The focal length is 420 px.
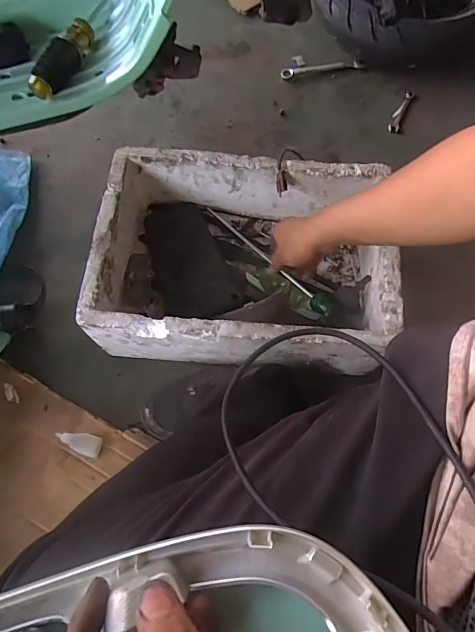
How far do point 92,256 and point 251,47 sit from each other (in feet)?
2.20

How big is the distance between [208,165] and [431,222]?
395 mm

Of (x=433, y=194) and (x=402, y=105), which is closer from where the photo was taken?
(x=433, y=194)

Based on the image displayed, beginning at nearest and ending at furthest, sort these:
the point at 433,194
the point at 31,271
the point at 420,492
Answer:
1. the point at 420,492
2. the point at 433,194
3. the point at 31,271

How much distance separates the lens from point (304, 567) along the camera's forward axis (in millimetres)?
233

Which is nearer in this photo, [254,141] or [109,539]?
[109,539]

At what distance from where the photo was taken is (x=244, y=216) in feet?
2.56

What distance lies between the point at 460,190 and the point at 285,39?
2.576ft

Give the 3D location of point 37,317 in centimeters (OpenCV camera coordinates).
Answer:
(-34.3, 0.3, 72.4)

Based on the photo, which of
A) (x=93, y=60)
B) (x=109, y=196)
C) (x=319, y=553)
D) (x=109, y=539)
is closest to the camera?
(x=319, y=553)

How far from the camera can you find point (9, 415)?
670 millimetres

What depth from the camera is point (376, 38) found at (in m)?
0.88

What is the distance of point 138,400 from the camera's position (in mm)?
695

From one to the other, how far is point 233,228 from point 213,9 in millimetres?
584

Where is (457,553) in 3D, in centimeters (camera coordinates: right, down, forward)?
(13.1, 14.2, 25.1)

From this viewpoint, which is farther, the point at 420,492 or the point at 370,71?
the point at 370,71

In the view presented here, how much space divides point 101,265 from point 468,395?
1.636ft

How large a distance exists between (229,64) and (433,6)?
458 mm

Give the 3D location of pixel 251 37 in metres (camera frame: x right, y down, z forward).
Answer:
(0.032, -0.638, 0.963)

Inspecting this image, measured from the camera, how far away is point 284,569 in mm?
237

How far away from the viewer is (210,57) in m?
0.94

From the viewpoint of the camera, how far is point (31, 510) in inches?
24.53

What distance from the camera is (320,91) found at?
0.93 meters
